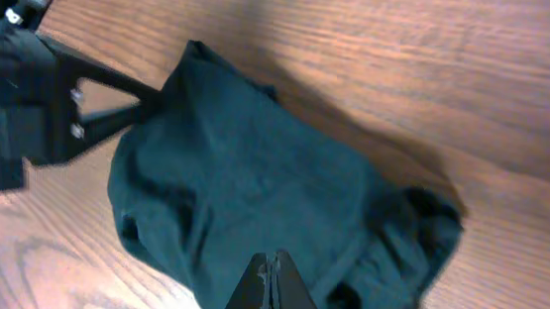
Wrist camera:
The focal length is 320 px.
> Does pixel (160, 213) or pixel (422, 211) sit farther from the camera?
pixel (160, 213)
> Does pixel (367, 110) sit beyond the 0.42 meters mark from the camera?
nope
> Estimate the true distance between pixel (422, 211) and pixel (70, 236). Report lengths in m.
0.327
> How far from the camera would you say pixel (457, 22) is, in m?
0.224
